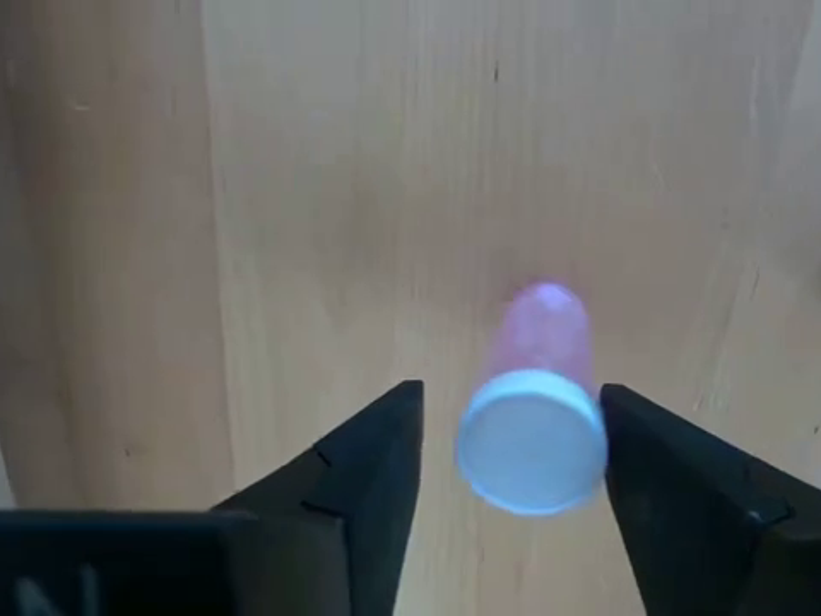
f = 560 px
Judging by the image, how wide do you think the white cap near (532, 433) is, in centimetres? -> ~2.4 cm
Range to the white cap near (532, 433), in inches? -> ~3.5 in
